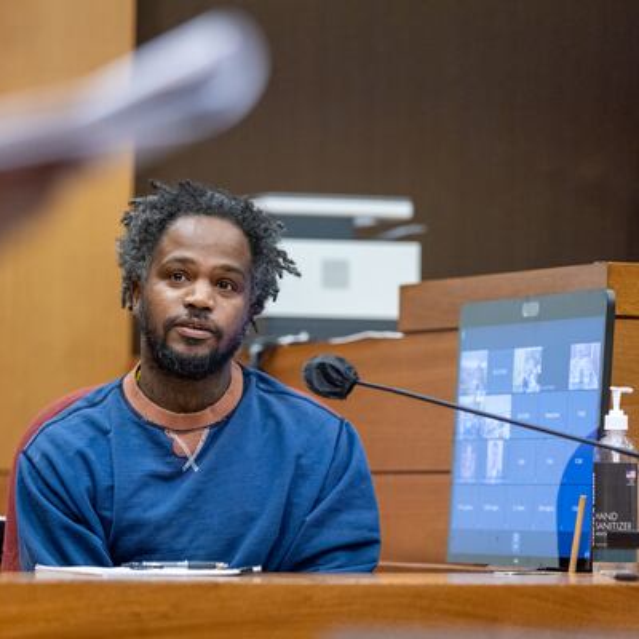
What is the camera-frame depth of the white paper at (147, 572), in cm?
379.3
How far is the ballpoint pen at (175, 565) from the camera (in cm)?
416.0
